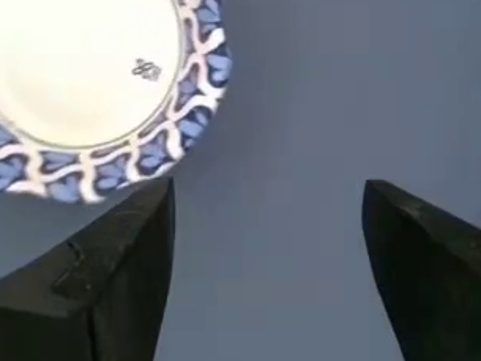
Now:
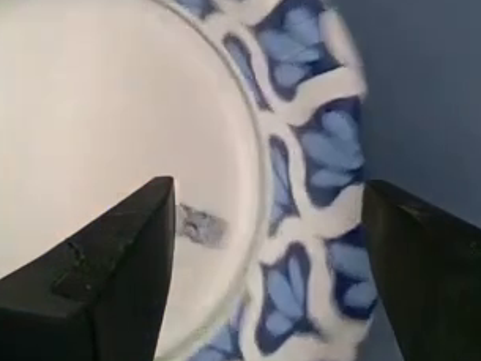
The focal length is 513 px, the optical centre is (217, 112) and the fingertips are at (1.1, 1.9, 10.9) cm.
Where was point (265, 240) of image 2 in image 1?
[181, 71]
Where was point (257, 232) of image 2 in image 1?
[177, 69]
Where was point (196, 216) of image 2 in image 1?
[146, 65]
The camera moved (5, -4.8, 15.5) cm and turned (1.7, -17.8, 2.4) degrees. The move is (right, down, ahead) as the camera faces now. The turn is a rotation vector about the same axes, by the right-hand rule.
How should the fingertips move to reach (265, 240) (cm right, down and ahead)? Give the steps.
Same point in image 1: (181, 71)
Lens distortion: small
Corrected for the turn = (181, 71) rotated by (-1.7, 17.8, -2.4) degrees = (341, 84)
Shift in y = 84 − 240 = -156 px
Pixels from centre = 84 − 112 = -28 px
Depth = (focal length × move down − pixels from centre × move ahead) ÷ shift = (513 × (-4.8) − (-28) × 15.5) ÷ (-156) = (-2462.4 − (-434)) ÷ (-156) = -2028.4 ÷ (-156) = 13.0 cm
Right of the camera = (x − centre x) × depth ÷ focal length = (265 − 217) × 13.0 ÷ 513 = 1.2 cm
Down from the camera = (y − centre y) × depth ÷ focal length = (240 − 112) × 13.0 ÷ 513 = 3.2 cm
From the fingertips = (right, down, depth) − fingertips = (1.2, 3.2, 13.0) − (1.1, 1.9, 10.9) = (0.1, 1.3, 2.1) cm
If I closed now, would that point be between the fingertips? no
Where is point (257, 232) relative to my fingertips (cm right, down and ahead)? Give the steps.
Same point in image 1: (177, 69)
Lens distortion: small
Corrected for the turn = (177, 69) rotated by (-1.7, 17.8, -2.4) degrees = (337, 82)
Shift in y = 82 − 232 = -150 px
Pixels from centre = 82 − 112 = -30 px
Depth = (focal length × move down − pixels from centre × move ahead) ÷ shift = (513 × (-4.8) − (-30) × 15.5) ÷ (-150) = (-2462.4 − (-465)) ÷ (-150) = -1997.4 ÷ (-150) = 13.3 cm
Right of the camera = (x − centre x) × depth ÷ focal length = (257 − 217) × 13.3 ÷ 513 = 1.0 cm
Down from the camera = (y − centre y) × depth ÷ focal length = (232 − 112) × 13.3 ÷ 513 = 3.1 cm
From the fingertips = (right, down, depth) − fingertips = (1.0, 3.1, 13.3) − (1.1, 1.9, 10.9) = (-0.1, 1.2, 2.4) cm
If I closed now, would that point be between the fingertips? no
